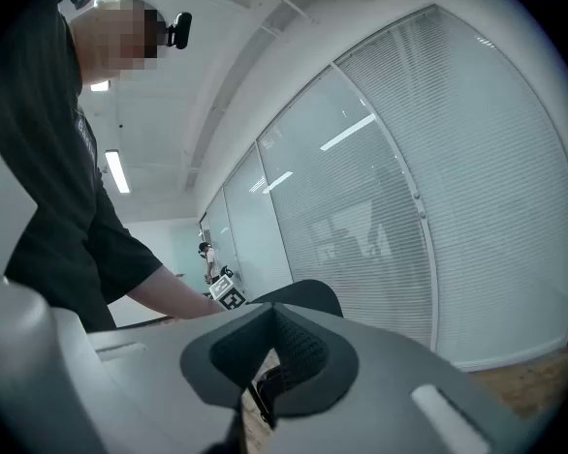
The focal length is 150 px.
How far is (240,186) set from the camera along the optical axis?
1981mm

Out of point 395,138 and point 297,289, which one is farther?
point 395,138

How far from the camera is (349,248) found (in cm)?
104.2

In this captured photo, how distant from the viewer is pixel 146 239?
261.6 centimetres

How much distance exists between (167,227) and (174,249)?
0.583 metres

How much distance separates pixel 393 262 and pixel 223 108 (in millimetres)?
2928

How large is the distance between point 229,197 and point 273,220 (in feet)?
3.610

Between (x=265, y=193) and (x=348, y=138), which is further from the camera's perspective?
(x=265, y=193)

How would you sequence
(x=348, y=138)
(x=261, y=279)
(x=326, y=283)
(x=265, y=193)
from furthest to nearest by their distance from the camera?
(x=261, y=279) → (x=265, y=193) → (x=326, y=283) → (x=348, y=138)

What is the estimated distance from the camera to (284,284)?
5.219 feet

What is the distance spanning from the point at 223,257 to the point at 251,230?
1247 mm

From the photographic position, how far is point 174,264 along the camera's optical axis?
292.3cm

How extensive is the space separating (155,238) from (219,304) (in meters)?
3.735

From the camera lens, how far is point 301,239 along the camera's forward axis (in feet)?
4.430

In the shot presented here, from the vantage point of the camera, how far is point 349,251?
104.3cm

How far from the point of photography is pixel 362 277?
3.185ft

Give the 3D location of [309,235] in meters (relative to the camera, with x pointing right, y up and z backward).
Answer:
(0.228, -0.077, -1.285)

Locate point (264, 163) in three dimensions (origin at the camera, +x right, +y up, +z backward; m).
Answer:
(-0.224, 0.734, -1.598)

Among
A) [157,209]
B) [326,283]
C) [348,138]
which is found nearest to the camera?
[348,138]

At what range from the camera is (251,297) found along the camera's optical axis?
2192 millimetres

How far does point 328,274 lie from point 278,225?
70.7 centimetres

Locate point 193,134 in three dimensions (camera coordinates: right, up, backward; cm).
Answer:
(-159.5, 167.7, -211.8)
